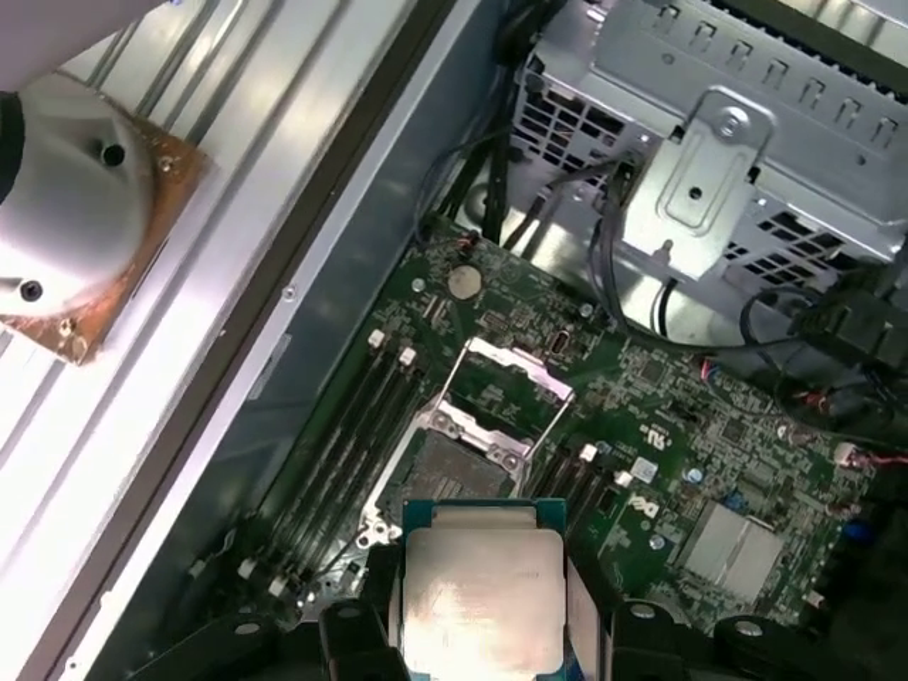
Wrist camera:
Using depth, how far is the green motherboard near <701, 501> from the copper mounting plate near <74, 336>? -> ~39.4 centimetres
